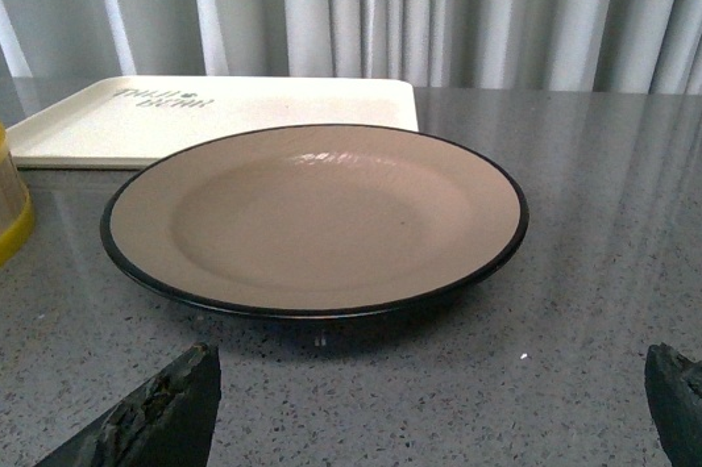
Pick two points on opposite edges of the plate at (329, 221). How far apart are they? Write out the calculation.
True size ≈ 21.2 cm
Edges: (102, 222), (527, 222)
Size in the image = 527 - 102 = 425 px
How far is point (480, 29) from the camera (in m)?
0.673
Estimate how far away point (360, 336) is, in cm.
25.9
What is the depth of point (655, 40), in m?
0.646
